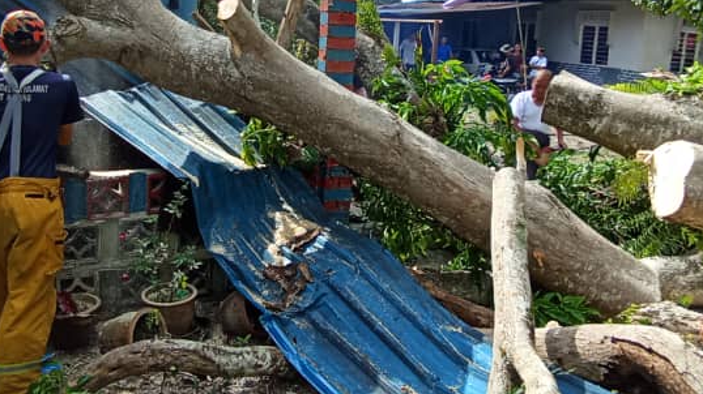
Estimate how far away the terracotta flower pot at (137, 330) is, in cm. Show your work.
Endpoints: (96, 337), (164, 319)
Actual span ≈ 36.8 cm
Span in pixels = sqrt((164 - 96)^2 + (337 - 319)^2) = 70 px
Focal length ≈ 650 px
Distance from the camera = focal length * actual span / span in pixels = 650 * 36.8 / 70 = 341.7 cm
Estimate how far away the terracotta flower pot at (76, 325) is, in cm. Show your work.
Endpoints: (76, 291), (76, 351)
Actual span ≈ 32.3 cm
Span in pixels = 351 - 291 = 60 px
Distance from the camera = focal length * actual span / span in pixels = 650 * 32.3 / 60 = 349.9 cm
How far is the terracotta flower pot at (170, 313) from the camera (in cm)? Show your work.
Endpoints: (139, 297), (197, 297)
Actual span ≈ 31.5 cm
Span in pixels = 197 - 139 = 58 px
Distance from the camera = focal length * actual span / span in pixels = 650 * 31.5 / 58 = 353.0 cm
